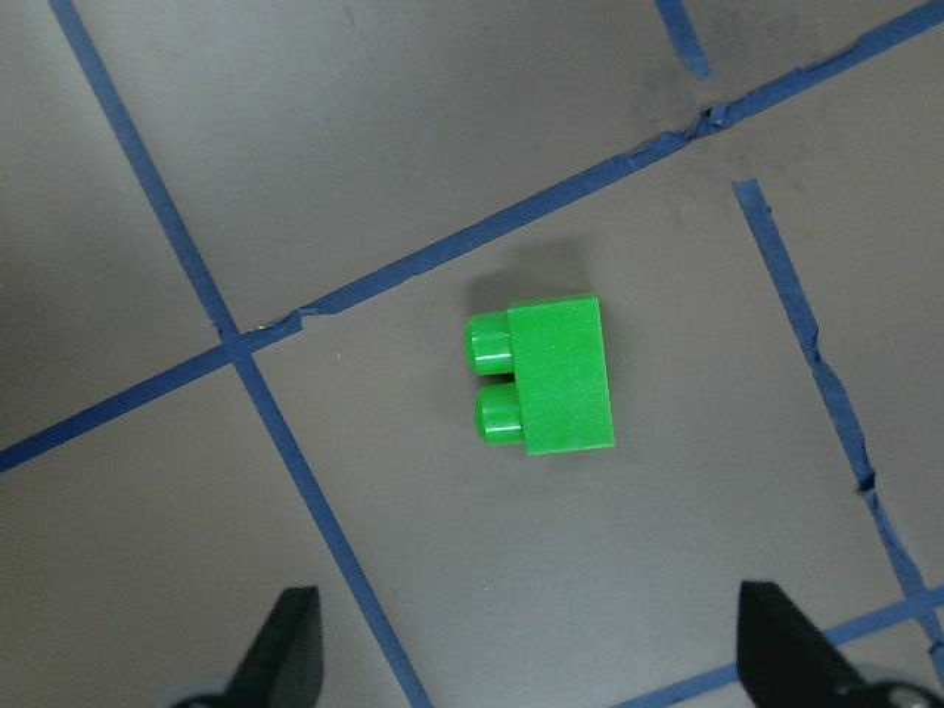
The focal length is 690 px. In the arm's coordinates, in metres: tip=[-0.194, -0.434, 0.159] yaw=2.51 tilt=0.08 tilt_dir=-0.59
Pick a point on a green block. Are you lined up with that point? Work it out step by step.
Green block: at (546, 342)
Going straight down, the gripper lands at: (529, 455)
Gap right in the picture ≈ 0.007 m
Gap up in the picture ≈ 0.048 m
Picture right, in the arm's axes = (cos(yaw), sin(yaw)) = (cos(2.51), sin(2.51)) = (-0.807, 0.590)
Picture up, in the arm's axes = (-sin(yaw), cos(yaw)) = (-0.590, -0.807)
Move = gap right × picture right + gap up × picture up = 0.007 × (-0.807, 0.590) + 0.048 × (-0.590, -0.807) = (-0.034, -0.035) m
Target = tip + move = (-0.194, -0.434) + (-0.034, -0.035) = (-0.228, -0.469) m
Distance to move = √((-0.034)² + (-0.035)²) = 0.049 m
Lined up (within 0.02 m)? 0.049 ≥ 0.02, so no
